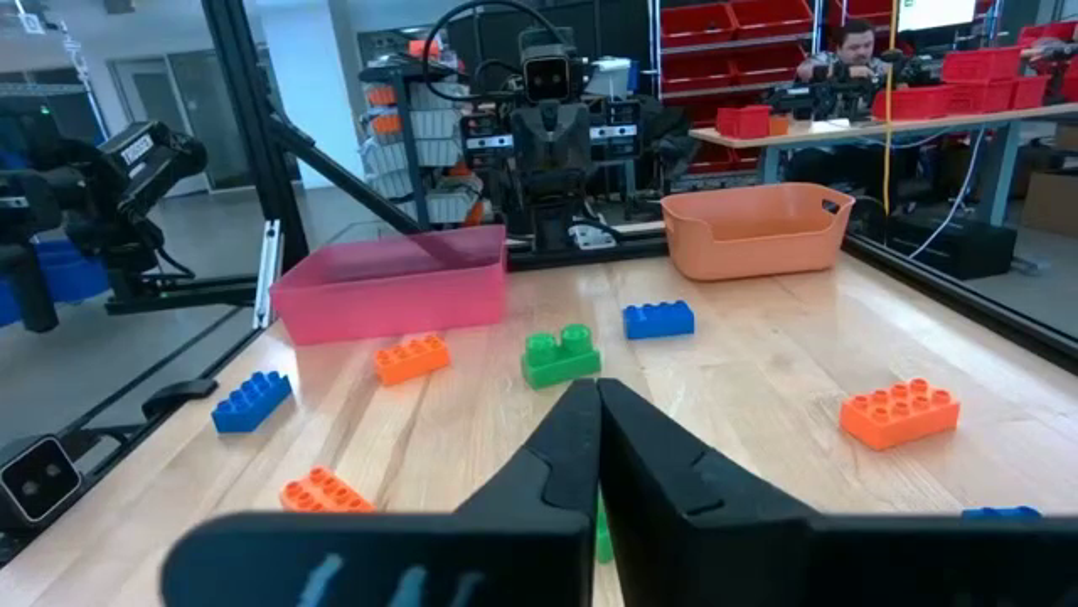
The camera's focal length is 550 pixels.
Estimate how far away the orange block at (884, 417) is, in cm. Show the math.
Real span ≈ 6.9 cm
Opposite edges: (845, 429), (952, 398)
Apparent span = √((952 - 845)² + (429 - 398)²) = 111 px
Depth = focal length × real span / apparent span = 550 × 6.9 / 111 = 34.2 cm
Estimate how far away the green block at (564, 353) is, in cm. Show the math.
Real span ≈ 6.0 cm
Opposite edges: (522, 365), (592, 346)
Apparent span = √((592 - 522)² + (365 - 346)²) = 73 px
Depth = focal length × real span / apparent span = 550 × 6.0 / 73 = 45.2 cm
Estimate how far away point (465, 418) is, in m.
0.42
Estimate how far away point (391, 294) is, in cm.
56.3
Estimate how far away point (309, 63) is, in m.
4.25
